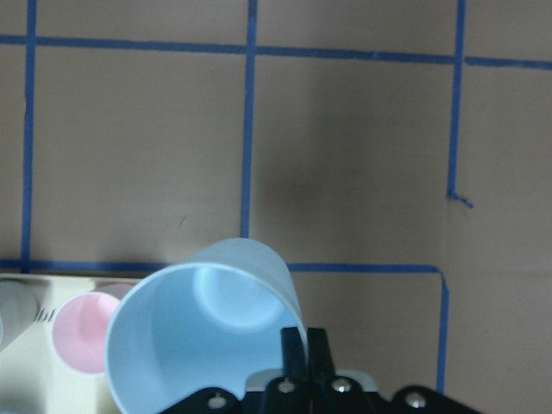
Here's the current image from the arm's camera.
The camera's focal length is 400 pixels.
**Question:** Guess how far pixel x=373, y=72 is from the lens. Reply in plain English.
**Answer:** 18.0in from the camera.

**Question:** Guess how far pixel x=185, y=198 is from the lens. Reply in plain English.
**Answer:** 17.7in from the camera.

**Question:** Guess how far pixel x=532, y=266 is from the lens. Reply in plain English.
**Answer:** 18.9in from the camera.

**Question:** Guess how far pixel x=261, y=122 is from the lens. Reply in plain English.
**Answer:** 17.7in from the camera.

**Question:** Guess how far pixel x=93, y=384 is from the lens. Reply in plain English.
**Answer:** 17.5in from the camera.

